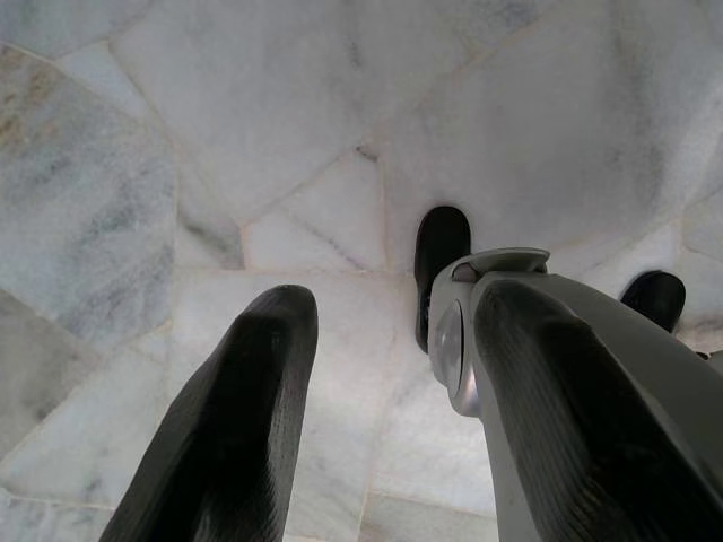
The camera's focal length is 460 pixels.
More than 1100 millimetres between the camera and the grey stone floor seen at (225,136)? no
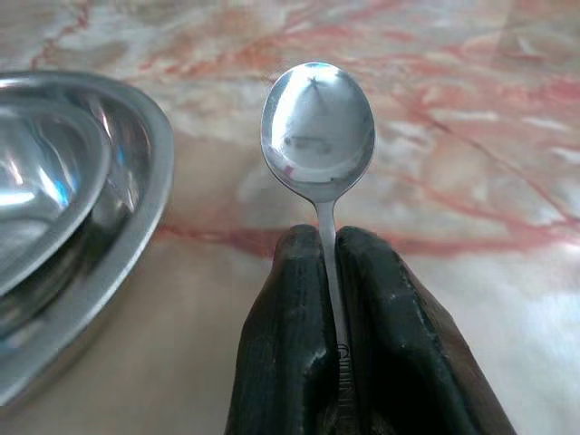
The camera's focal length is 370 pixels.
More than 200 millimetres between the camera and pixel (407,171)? no
